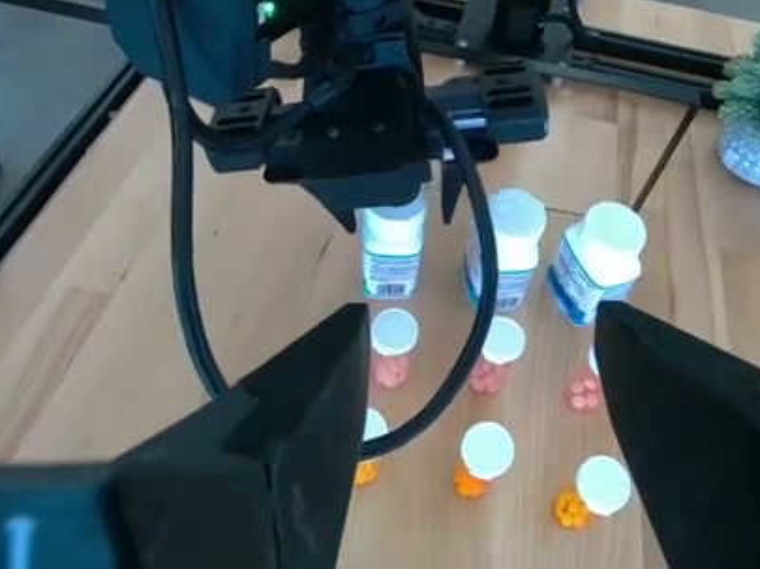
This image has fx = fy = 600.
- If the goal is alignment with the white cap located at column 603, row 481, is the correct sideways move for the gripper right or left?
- Right
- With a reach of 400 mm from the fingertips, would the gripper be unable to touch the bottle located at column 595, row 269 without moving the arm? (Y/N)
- N
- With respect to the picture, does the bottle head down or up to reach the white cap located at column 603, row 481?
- Down
